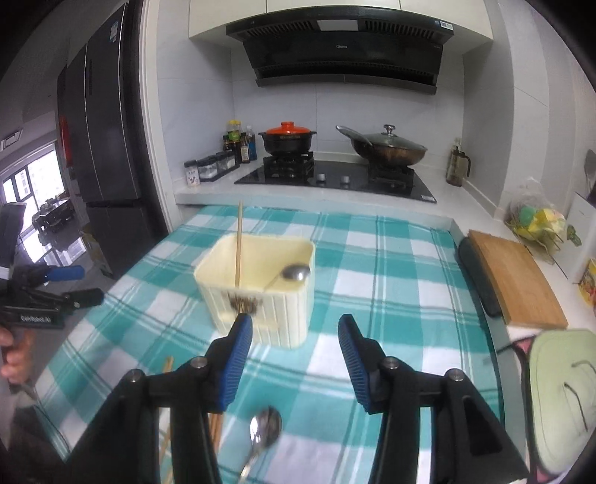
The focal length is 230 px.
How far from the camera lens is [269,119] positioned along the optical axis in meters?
1.089

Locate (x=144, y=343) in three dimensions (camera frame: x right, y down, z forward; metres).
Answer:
(-0.274, 0.158, 0.334)

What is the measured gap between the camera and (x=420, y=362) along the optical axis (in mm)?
293

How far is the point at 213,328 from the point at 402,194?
2.281 ft

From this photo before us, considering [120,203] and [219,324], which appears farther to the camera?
[120,203]

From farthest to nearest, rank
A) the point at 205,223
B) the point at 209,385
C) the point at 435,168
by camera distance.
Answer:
the point at 435,168 > the point at 205,223 > the point at 209,385

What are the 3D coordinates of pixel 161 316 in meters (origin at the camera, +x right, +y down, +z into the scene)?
(-0.262, 0.117, 0.390)

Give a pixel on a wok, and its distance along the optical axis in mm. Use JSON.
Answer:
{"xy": [383, 149], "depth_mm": 688}

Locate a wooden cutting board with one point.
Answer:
[516, 277]

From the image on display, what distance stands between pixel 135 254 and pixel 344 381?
1.284 metres

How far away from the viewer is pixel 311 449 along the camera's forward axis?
0.208m

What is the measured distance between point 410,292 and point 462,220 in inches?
14.43

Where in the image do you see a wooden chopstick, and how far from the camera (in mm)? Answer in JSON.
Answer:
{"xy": [239, 246], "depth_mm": 380}

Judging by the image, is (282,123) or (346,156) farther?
(346,156)

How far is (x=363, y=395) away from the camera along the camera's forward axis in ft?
0.237

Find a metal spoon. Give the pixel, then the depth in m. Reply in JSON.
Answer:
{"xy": [294, 273], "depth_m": 0.300}

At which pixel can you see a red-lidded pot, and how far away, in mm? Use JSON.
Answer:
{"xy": [289, 138], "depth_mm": 816}

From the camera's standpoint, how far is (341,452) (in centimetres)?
20.2

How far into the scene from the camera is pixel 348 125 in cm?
100.3

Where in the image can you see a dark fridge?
(107, 149)

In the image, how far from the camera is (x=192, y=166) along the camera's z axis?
0.809m

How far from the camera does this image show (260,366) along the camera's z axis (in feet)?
1.033

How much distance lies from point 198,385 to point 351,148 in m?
1.231
